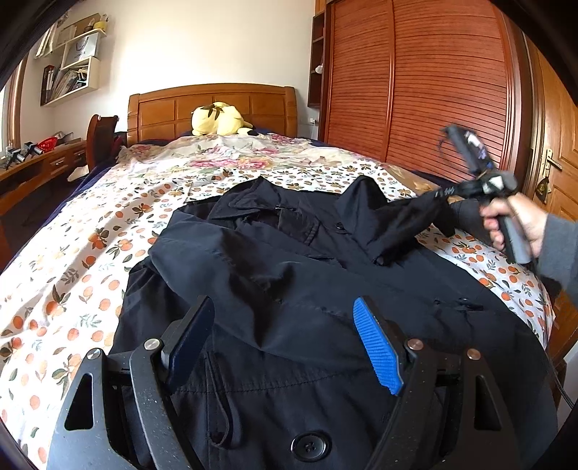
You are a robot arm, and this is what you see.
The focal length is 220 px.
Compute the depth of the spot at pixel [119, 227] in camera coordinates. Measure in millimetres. Around 349 millimetres
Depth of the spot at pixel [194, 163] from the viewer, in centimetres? Around 89 centimetres
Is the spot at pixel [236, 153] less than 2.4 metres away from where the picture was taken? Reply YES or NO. YES
